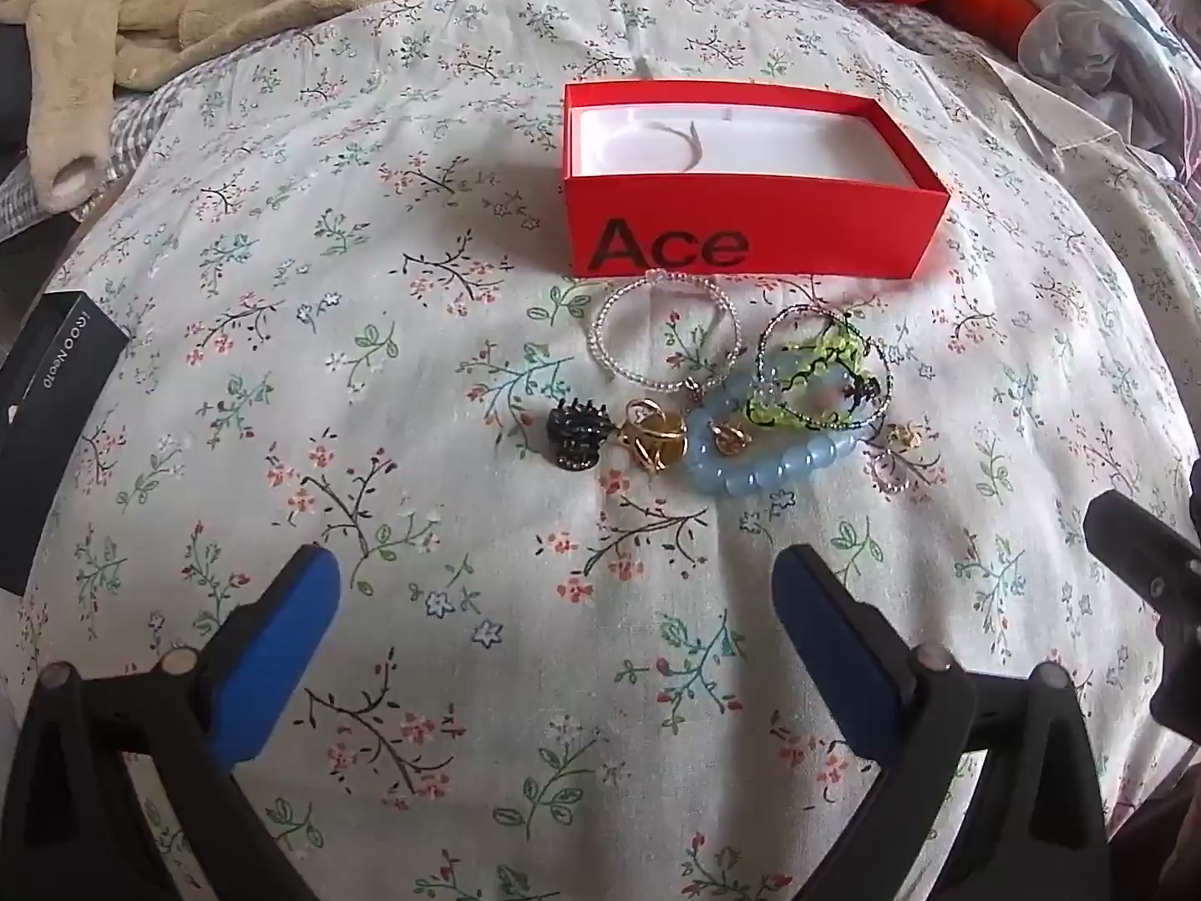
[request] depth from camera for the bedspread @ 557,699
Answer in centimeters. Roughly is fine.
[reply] Close to 14 cm.
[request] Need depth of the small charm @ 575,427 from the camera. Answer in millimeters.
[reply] Roughly 179 mm from the viewpoint.
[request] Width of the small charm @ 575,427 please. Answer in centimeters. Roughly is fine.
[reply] 2 cm
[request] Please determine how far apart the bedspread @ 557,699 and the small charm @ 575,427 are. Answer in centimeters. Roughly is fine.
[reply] That's roughly 9 cm.
